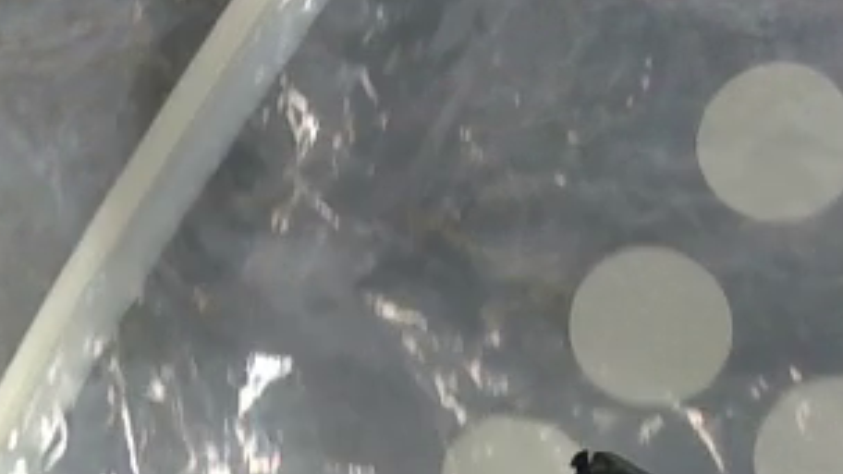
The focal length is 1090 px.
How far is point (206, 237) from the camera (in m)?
0.20
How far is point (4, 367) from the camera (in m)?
0.20
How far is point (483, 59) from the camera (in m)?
0.19
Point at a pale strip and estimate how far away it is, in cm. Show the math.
Pixel: (226, 95)
Endpoints: (199, 50), (264, 92)
Apparent size = √((264 - 199)² + (92 - 50)²) = 77 px
Actual size ≈ 1.3 cm
Depth = focal length × actual size / apparent size = 1090 × 1.3 / 77 = 18.4 cm
